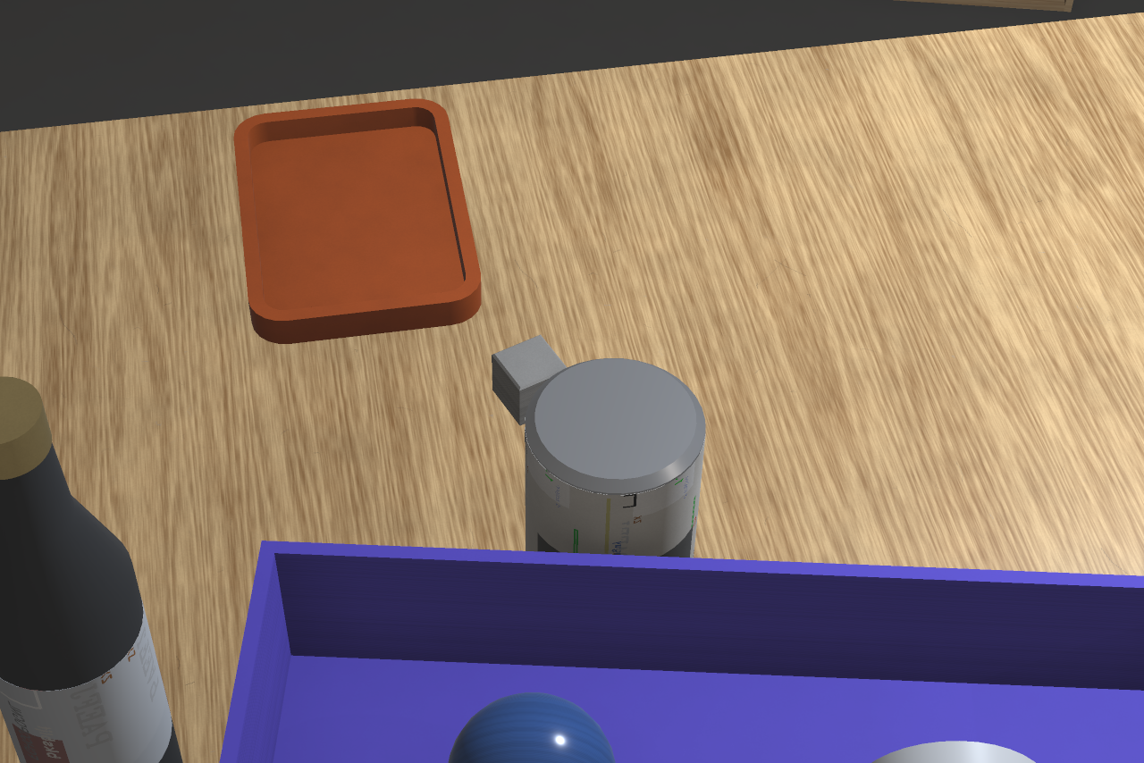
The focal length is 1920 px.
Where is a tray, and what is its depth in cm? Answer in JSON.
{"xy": [354, 222], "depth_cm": 101.8}
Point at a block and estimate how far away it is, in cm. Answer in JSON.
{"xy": [523, 373], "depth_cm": 91.2}
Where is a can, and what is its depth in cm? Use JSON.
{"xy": [613, 461], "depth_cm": 76.6}
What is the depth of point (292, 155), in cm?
105.4
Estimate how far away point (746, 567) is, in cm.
77.4
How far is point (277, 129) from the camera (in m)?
1.057
